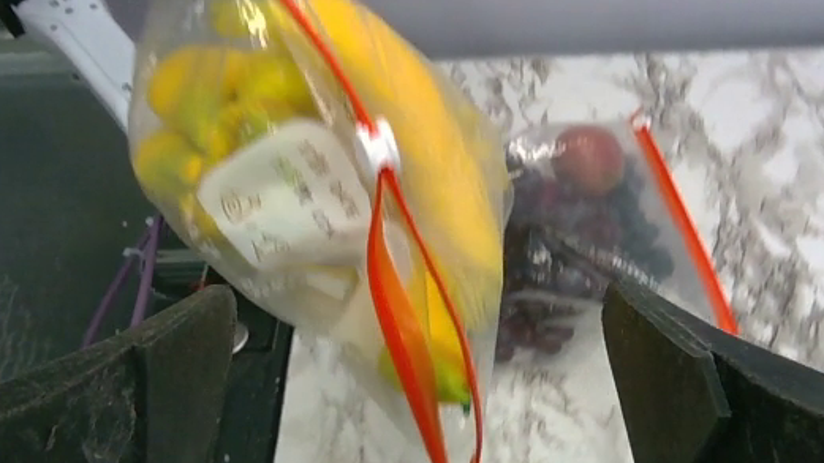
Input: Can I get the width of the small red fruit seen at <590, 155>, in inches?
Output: About 2.4 in.
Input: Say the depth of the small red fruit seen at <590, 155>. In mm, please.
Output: About 490 mm.
